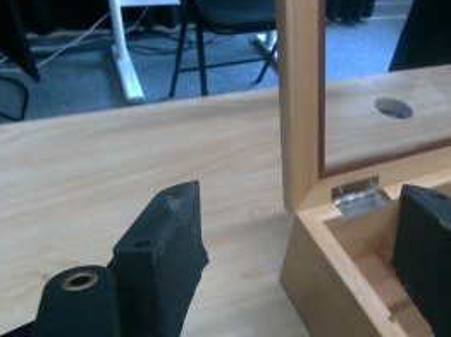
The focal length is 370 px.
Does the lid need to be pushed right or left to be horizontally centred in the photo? Left
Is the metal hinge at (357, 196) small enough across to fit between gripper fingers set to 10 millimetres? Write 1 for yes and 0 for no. 0
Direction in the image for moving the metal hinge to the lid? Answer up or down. Up
